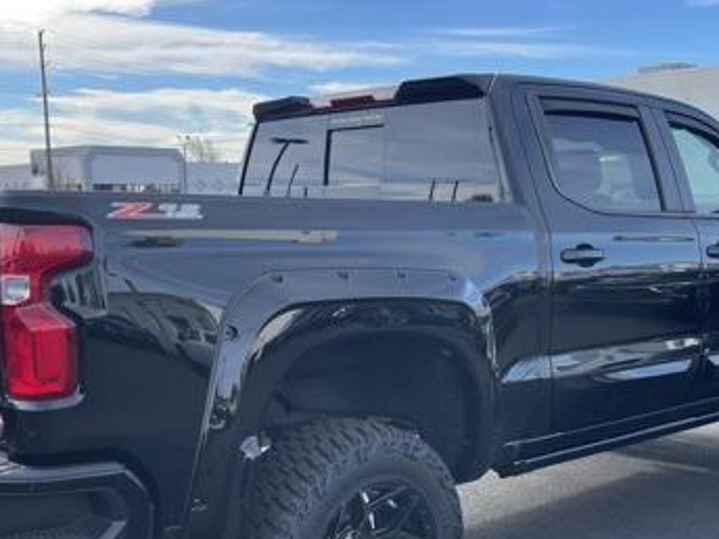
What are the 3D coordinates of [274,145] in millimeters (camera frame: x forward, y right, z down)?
(5241, -404, -591)

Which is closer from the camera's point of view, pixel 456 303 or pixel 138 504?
pixel 138 504

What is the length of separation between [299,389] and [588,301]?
127 cm

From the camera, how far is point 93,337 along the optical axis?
115 inches

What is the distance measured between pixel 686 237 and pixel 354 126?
156cm

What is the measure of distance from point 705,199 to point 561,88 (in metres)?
1.06

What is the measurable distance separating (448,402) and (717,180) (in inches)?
82.2

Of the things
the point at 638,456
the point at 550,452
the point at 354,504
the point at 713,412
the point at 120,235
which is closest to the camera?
the point at 120,235

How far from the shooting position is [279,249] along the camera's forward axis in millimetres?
3318

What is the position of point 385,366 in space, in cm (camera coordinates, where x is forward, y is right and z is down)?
(397, 10, 36)

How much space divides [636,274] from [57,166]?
41.2 metres

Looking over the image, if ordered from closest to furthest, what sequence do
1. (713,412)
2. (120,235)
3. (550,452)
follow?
1. (120,235)
2. (550,452)
3. (713,412)

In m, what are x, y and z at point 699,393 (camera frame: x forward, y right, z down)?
(5.01, 1.58, 0.58)

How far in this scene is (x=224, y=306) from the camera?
3155 millimetres

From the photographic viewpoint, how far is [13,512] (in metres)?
2.87

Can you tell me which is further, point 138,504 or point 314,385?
point 314,385

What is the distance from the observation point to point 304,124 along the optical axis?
5083 millimetres

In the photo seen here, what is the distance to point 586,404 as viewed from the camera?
439cm

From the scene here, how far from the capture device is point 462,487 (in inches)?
239

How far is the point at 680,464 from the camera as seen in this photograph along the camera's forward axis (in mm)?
6678

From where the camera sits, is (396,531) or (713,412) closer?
(396,531)

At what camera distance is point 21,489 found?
2857 mm

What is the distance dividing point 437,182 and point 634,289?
0.95 metres
